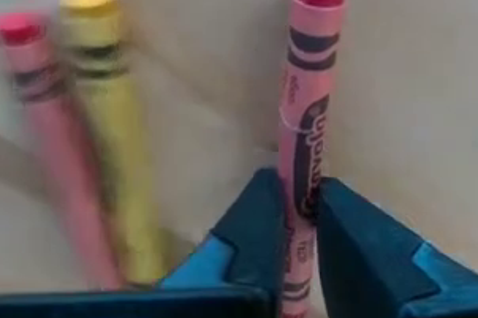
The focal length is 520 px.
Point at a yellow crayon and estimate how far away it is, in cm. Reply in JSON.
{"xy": [89, 7], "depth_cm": 8.8}
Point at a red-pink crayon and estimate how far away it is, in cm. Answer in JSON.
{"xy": [16, 29], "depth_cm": 9.0}
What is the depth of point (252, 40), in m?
0.095
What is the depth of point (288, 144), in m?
0.099
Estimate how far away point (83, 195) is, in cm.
10.9
